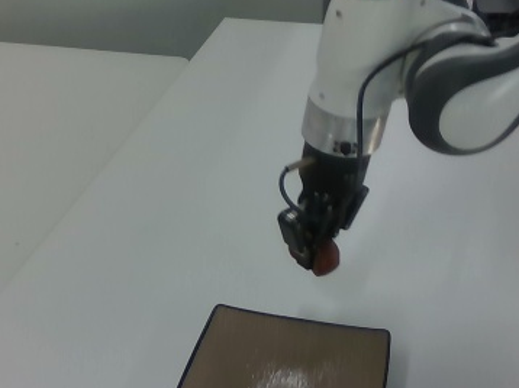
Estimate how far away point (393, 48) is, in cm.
85.9
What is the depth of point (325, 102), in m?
0.907
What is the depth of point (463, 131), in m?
0.808
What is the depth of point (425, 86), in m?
0.810
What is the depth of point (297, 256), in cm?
106.0
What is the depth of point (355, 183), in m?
0.970
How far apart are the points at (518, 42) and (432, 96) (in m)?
0.085
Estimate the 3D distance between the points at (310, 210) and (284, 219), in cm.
3.1
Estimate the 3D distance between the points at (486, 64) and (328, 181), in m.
0.224
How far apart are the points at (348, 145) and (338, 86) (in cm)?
6.6
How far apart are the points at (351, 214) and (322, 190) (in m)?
0.102
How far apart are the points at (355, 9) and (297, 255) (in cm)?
32.1
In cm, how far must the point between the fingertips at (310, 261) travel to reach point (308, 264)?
2.4
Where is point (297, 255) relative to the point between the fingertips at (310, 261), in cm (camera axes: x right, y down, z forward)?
-1.9, -0.7, -2.5
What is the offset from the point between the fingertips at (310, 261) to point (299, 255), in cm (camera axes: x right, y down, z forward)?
-1.8, -0.7, -2.7
